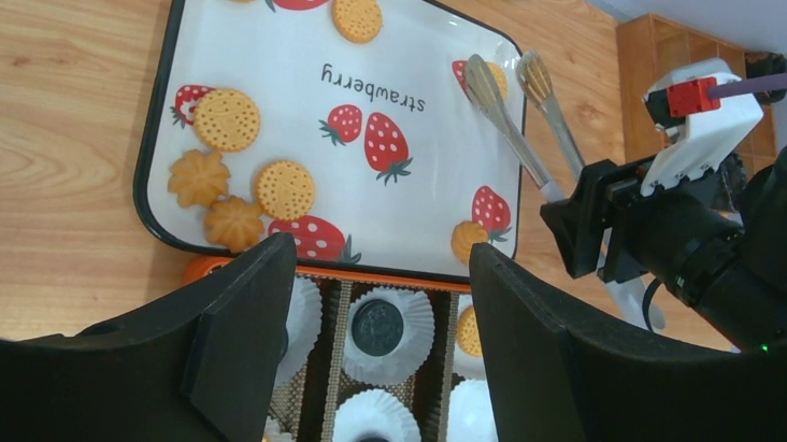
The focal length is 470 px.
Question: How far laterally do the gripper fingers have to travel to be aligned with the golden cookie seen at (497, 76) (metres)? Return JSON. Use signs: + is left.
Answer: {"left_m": -0.118}

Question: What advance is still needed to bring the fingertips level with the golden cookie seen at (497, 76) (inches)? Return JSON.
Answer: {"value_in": 12.8}

